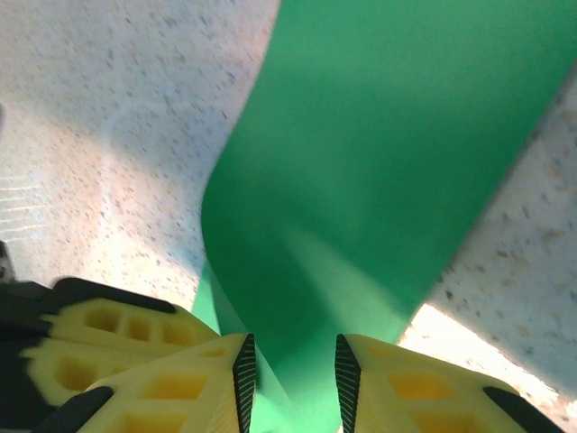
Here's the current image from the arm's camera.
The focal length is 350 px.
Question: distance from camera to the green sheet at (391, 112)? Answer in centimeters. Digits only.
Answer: 10.4

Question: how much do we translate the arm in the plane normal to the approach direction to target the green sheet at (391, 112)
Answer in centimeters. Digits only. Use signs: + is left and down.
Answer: [-2.8, -5.5]

